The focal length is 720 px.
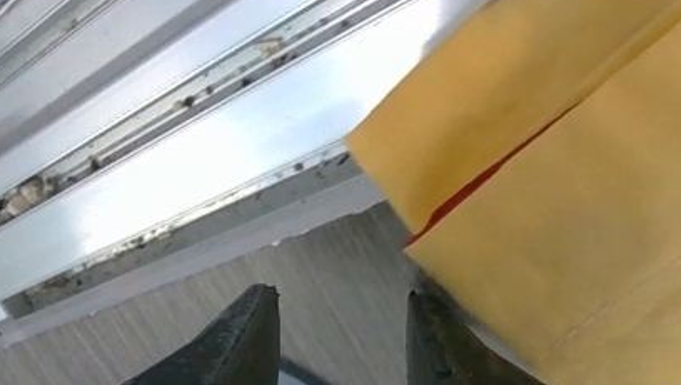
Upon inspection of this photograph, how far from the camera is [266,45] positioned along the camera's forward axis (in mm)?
174

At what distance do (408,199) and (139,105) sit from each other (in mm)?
93

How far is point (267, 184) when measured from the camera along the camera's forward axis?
0.184 m

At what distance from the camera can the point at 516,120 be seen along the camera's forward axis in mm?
125

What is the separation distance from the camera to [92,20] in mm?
220

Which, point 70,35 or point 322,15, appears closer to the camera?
point 322,15

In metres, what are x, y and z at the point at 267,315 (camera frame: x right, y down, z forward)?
(-0.013, 0.023, 0.133)

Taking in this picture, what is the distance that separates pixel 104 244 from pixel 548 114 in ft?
0.474

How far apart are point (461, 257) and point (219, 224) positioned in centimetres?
8.5

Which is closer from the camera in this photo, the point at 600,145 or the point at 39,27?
the point at 600,145

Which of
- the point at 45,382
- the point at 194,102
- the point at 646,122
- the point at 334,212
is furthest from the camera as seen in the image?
the point at 45,382

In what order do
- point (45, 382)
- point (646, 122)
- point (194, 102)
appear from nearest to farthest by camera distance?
point (646, 122) → point (194, 102) → point (45, 382)

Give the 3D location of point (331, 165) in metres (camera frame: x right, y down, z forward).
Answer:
(-0.002, -0.006, 0.174)

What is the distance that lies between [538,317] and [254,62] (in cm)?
9.3

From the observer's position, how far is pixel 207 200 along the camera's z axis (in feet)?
0.632

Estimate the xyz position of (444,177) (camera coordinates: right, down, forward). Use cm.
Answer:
(1.9, -0.3, 13.1)

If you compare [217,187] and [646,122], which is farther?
[217,187]

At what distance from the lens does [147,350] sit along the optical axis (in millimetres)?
195

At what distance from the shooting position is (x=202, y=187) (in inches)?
7.54

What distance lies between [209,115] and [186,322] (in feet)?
0.173

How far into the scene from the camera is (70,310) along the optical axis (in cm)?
21.2

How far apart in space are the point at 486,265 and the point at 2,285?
0.182 metres

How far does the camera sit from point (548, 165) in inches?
4.65
